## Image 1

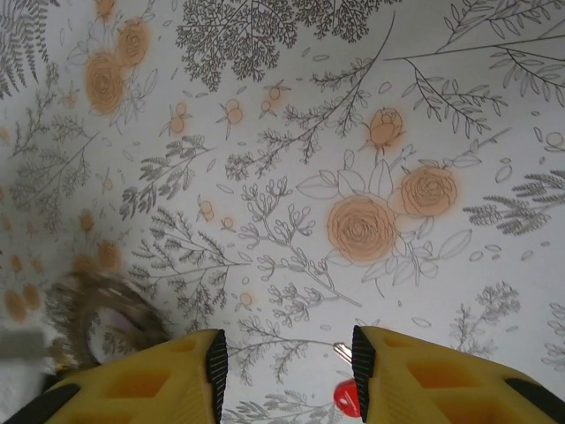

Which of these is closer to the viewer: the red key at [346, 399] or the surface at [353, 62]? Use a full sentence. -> Comparing the red key at [346, 399] with the surface at [353, 62], the nearer to the camera is the surface at [353, 62].
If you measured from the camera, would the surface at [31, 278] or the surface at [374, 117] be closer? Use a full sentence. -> When the surface at [31, 278] and the surface at [374, 117] are compared by distance to the camera, the closer is the surface at [374, 117].
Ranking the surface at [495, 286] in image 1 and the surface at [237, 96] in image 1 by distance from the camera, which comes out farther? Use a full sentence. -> Checking the surface at [495, 286] in image 1 against the surface at [237, 96] in image 1, the farther from the camera turns out to be the surface at [237, 96] in image 1.
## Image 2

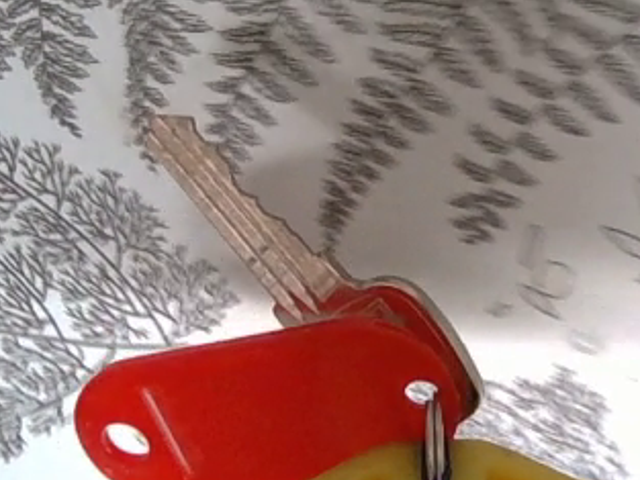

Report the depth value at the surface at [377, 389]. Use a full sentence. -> Measured from the camera, the surface at [377, 389] is 10.8 centimeters away.
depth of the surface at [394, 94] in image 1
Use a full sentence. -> The range from the camera to the surface at [394, 94] in image 1 is 17.5 centimeters.
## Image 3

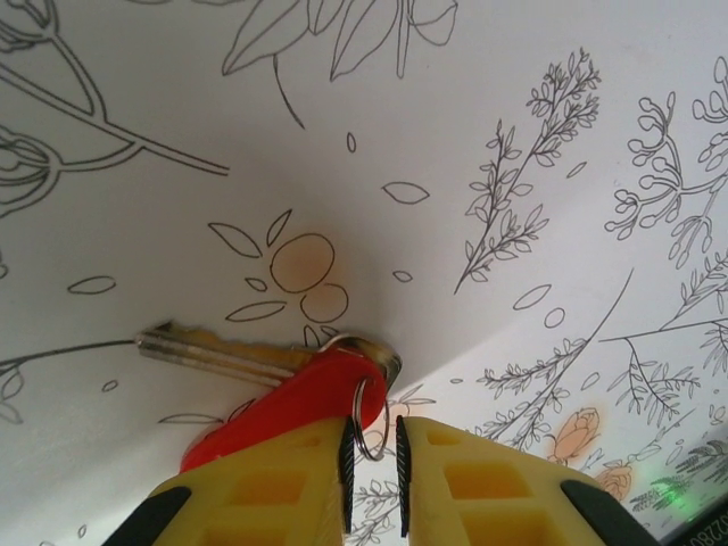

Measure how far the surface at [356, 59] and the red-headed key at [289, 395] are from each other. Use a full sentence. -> Taking depth into account, the surface at [356, 59] and the red-headed key at [289, 395] are 6.5 centimeters apart.
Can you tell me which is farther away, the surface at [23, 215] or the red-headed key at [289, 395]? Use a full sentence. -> For the surface at [23, 215] versus the red-headed key at [289, 395], the deeper object is the red-headed key at [289, 395].
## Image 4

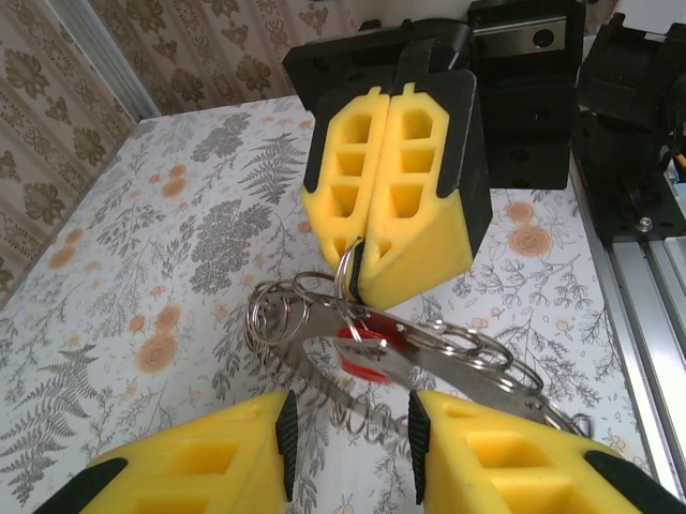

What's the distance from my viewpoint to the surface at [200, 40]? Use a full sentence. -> The surface at [200, 40] has a depth from the camera of 71.9 centimeters.
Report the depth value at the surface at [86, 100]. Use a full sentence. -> The distance between the lens and the surface at [86, 100] is 73.1 centimeters.
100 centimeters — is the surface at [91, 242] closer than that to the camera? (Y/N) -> Y
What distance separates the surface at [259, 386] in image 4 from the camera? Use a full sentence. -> The camera sees the surface at [259, 386] in image 4 at a depth of 38.6 centimeters.
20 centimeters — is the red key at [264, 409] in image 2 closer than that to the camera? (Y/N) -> Y
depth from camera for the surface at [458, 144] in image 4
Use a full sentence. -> Seen from the camera, the surface at [458, 144] in image 4 lies at a depth of 11.5 centimeters.
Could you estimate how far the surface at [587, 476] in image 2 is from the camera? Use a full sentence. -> Looking through the camera, the surface at [587, 476] in image 2 is about 13.3 centimeters away.
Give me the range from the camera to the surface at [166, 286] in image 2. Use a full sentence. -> The distance from the camera to the surface at [166, 286] in image 2 is 13.4 centimeters.
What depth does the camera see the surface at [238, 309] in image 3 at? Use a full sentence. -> Looking through the camera, the surface at [238, 309] in image 3 is about 8.4 centimeters away.
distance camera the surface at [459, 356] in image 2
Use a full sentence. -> The camera sees the surface at [459, 356] in image 2 at a depth of 12.6 centimeters.
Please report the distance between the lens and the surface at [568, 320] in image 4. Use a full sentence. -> The surface at [568, 320] in image 4 lies at roughly 35.5 centimeters from the camera.
